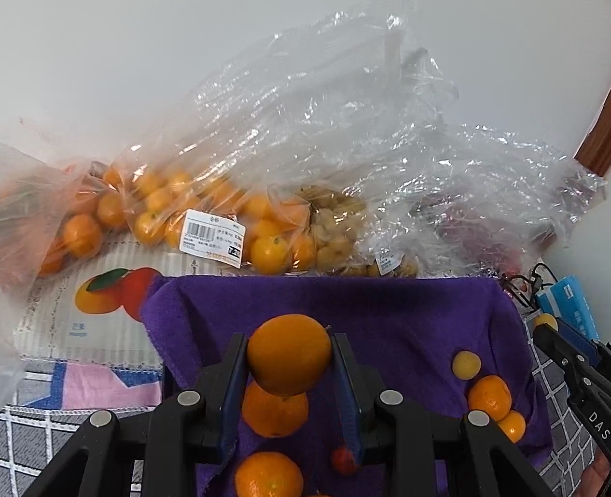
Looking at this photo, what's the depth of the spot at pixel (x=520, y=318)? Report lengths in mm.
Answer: 262 mm
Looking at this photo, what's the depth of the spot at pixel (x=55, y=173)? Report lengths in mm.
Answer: 161 mm
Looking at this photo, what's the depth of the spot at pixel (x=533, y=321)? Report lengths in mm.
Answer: 298 mm
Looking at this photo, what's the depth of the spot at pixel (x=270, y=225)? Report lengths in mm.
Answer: 244 mm
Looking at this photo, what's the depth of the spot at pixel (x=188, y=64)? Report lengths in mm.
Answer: 211 mm
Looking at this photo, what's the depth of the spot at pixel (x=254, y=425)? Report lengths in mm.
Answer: 153 mm
